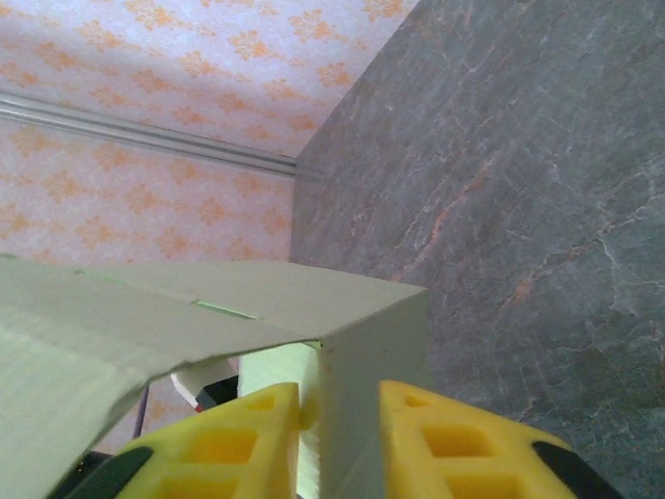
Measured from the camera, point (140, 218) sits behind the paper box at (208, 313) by 62 centimetres.
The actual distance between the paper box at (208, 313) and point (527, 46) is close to 31 centimetres.
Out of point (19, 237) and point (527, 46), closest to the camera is point (527, 46).
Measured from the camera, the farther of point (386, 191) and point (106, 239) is point (106, 239).
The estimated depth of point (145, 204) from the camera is 73 centimetres.
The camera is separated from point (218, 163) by 80 centimetres.
